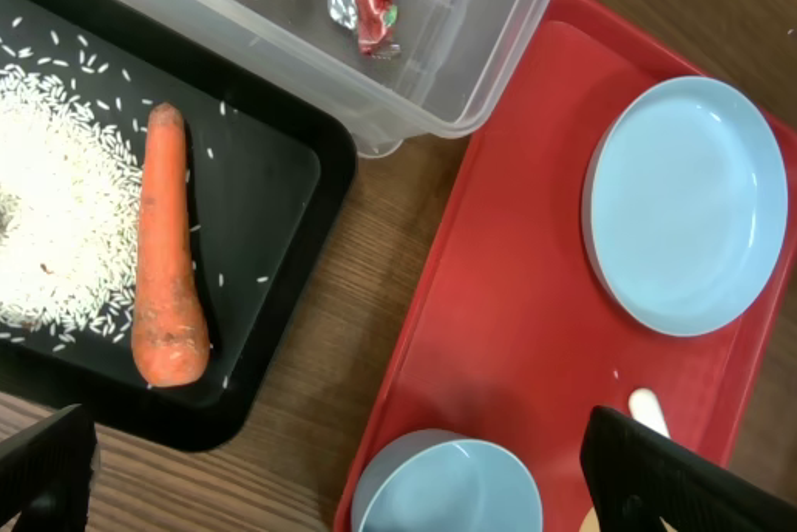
With 10 cm more along my pointing direction, would I still be short of the pale blue plate at (685, 192)? (Y/N)
Y.

Do we move right or left to line up with the carrot at (169, 345)?
Left.

Which direction, up or down in its own view, must the hand go to point right at the light blue bowl at (444, 483)?
Down.

gripper pushed 20 cm where it points... still short of the light blue bowl at (444, 483)? (Y/N)
N.

